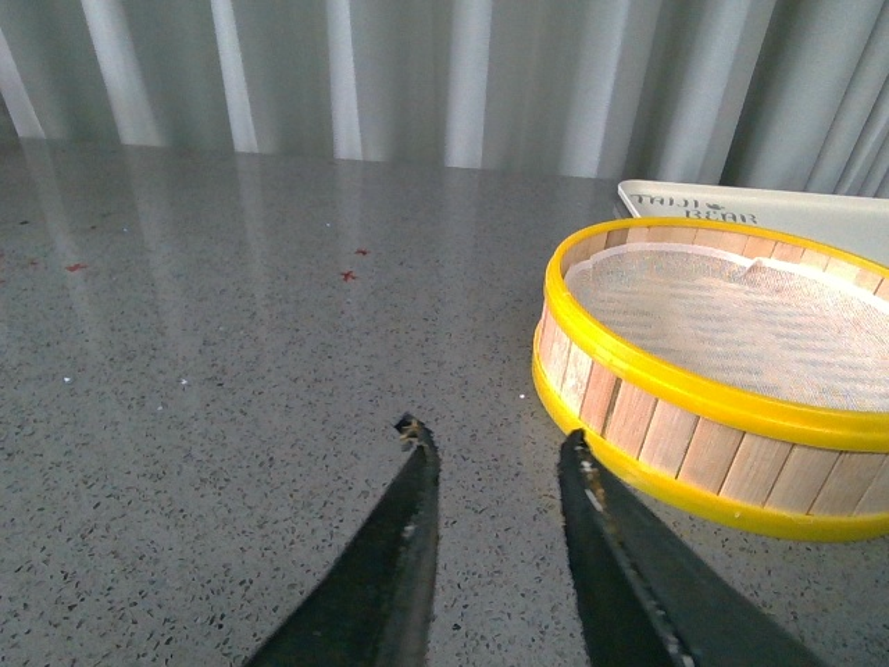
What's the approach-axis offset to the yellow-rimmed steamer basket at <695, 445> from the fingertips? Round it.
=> 4 in
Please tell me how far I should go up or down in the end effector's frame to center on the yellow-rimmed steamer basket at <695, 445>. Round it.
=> 3 in down
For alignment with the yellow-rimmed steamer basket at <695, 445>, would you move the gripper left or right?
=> Right
